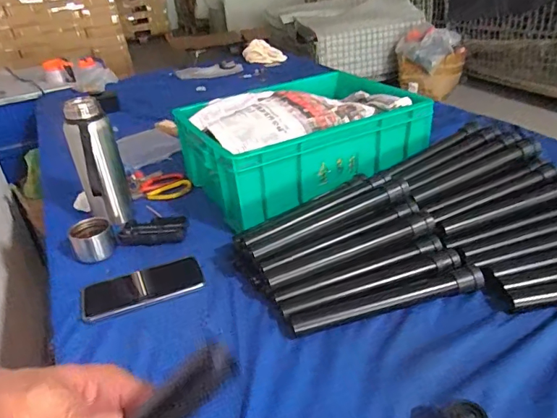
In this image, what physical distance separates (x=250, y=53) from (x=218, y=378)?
169.9cm

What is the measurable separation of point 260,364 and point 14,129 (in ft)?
5.50

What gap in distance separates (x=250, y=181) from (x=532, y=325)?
413 mm

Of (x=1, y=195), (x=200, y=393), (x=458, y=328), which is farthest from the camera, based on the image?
(x=1, y=195)

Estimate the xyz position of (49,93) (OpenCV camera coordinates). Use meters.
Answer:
(-0.876, -0.442, 1.716)

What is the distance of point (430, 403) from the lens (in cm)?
43.7

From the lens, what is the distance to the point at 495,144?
750 mm

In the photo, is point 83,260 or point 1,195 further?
point 1,195

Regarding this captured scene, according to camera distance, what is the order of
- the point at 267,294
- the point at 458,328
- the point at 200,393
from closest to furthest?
the point at 200,393
the point at 458,328
the point at 267,294

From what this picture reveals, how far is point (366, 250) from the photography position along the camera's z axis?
0.61 metres

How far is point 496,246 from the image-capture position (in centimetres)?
62.0

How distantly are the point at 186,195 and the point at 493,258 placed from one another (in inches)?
21.57

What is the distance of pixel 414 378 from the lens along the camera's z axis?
46.6 centimetres

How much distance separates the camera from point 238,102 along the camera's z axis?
867 millimetres

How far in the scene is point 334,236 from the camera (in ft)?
2.04

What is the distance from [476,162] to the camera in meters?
0.72

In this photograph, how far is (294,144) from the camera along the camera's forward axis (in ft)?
2.28

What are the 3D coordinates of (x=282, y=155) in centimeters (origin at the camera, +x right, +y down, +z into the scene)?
(0.6, -8.3, 69.1)

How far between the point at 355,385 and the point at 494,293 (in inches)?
8.71

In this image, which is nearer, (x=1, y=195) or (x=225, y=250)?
(x=225, y=250)

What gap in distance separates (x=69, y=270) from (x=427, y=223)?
53.7 centimetres

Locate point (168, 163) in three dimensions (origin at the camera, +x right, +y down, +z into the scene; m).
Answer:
(-0.250, -0.103, 1.025)
